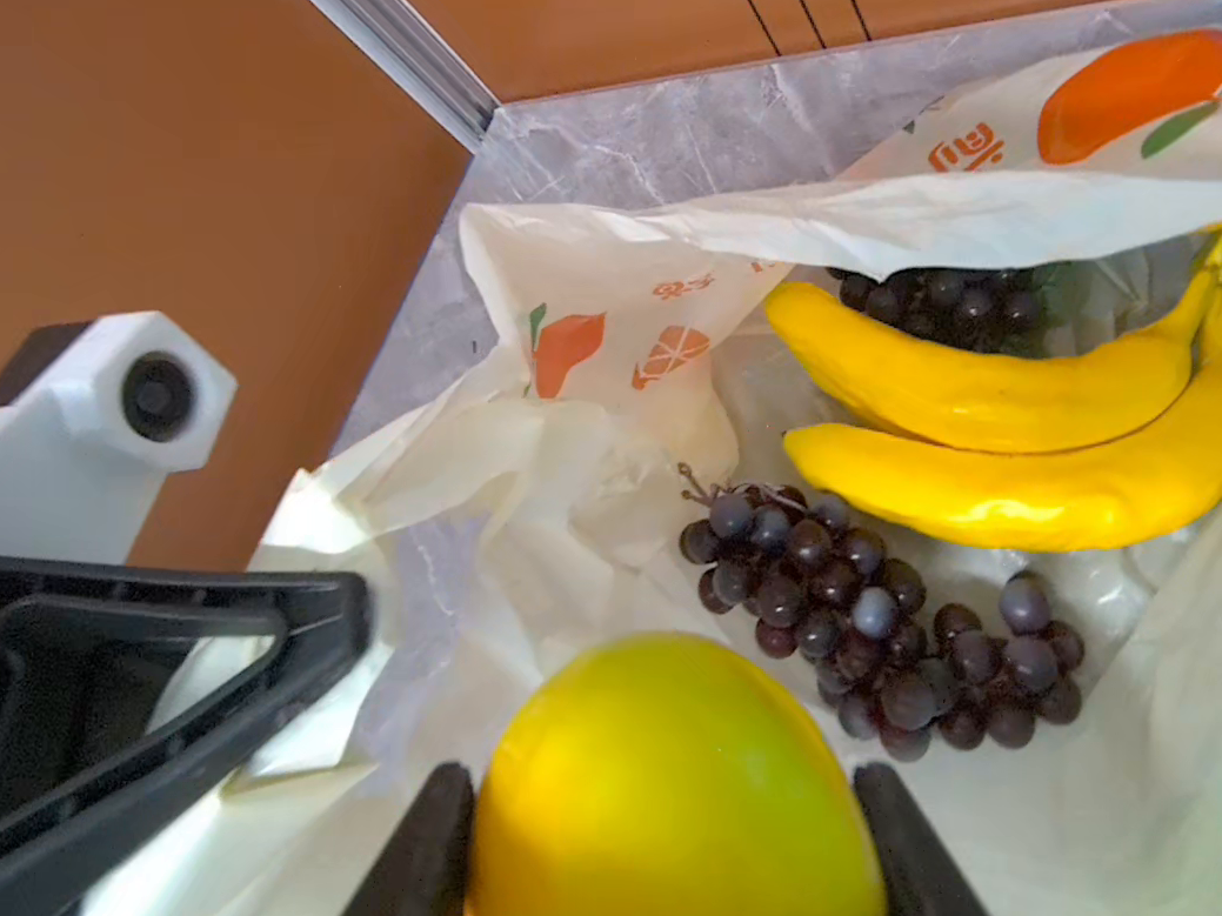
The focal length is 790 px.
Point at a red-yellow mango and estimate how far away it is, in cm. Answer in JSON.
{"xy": [669, 867], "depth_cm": 6.8}
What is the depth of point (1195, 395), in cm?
29.0
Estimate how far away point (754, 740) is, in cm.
7.6
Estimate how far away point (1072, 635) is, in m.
0.30
